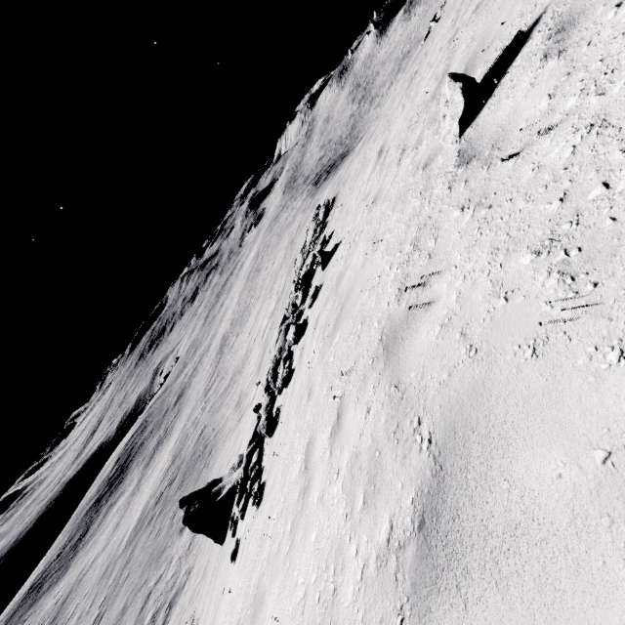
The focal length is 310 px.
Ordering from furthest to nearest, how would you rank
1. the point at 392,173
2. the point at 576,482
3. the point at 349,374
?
the point at 392,173 > the point at 349,374 > the point at 576,482

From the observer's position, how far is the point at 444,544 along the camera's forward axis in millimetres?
1593

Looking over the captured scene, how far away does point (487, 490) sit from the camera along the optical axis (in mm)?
1498

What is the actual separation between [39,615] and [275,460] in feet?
171

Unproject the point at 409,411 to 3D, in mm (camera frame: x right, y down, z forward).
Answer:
(742, 756, 2385)

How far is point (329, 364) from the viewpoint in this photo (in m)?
5.03

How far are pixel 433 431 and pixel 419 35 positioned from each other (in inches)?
2990

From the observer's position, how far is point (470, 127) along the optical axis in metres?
3.71

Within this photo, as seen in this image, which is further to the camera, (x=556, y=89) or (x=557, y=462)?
(x=556, y=89)

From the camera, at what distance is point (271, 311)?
2923cm

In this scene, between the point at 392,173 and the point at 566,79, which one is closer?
the point at 566,79

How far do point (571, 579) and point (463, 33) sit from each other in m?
8.83

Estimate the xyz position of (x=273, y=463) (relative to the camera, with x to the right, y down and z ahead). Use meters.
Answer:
(-0.84, 3.30, 6.83)

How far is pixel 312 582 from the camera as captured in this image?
287 centimetres

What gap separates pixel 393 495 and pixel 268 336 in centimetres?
2405

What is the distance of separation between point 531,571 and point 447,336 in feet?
4.66

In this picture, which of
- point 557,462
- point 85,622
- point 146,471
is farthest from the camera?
point 146,471

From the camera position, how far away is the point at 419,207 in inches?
165

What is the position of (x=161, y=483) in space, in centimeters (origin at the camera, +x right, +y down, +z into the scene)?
(-1353, 1537, 2803)

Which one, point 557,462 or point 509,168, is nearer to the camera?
point 557,462

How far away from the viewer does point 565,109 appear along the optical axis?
2180 mm

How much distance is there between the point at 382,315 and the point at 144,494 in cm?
3990

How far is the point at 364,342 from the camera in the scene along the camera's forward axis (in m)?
3.95
